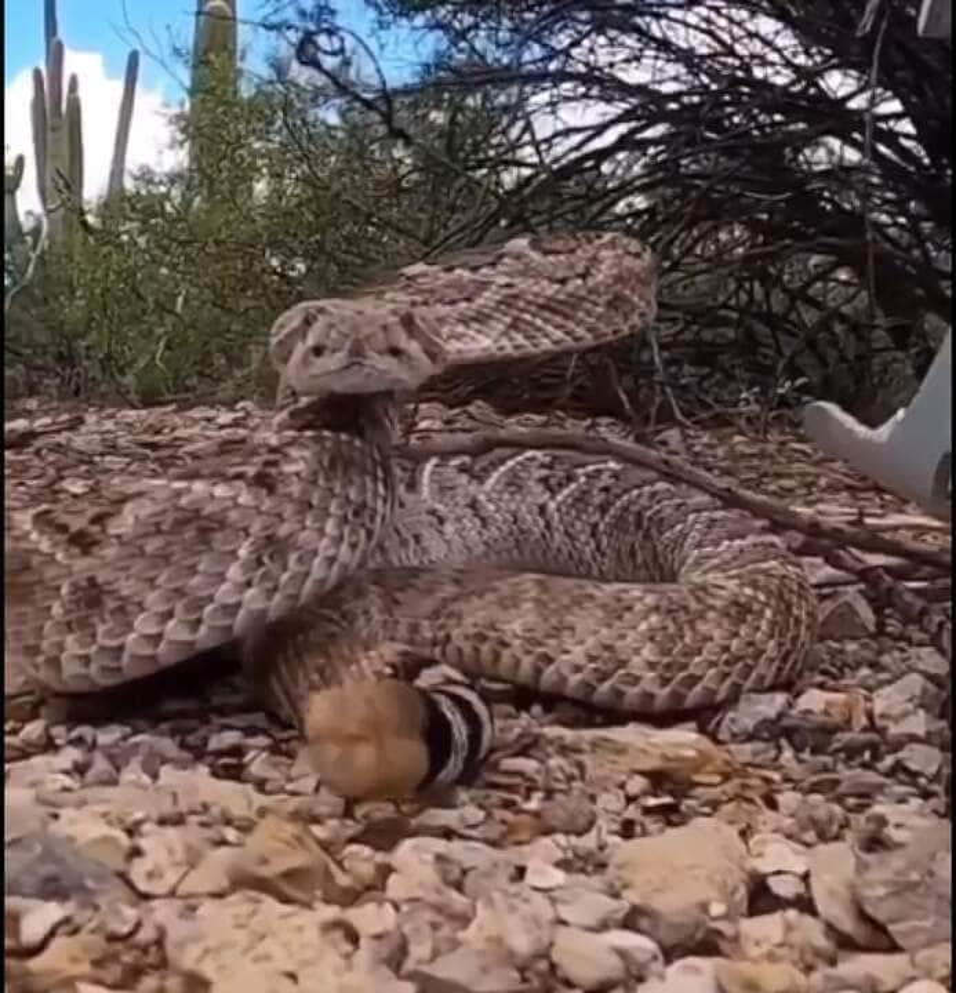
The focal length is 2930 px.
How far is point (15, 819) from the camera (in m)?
0.944
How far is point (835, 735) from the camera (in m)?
0.982
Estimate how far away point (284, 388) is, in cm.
96.9
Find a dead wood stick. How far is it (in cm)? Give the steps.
Location: (686, 476)
Edge pixels: (404, 447), (947, 555)
Span in pixels = sqrt((947 - 404)**2 + (555 - 447)**2) = 554 px
Actual span ~ 19.0 cm
Distance from the camera = focal length * actual span / span in pixels = 2930 * 19.0 / 554 = 100.5 cm
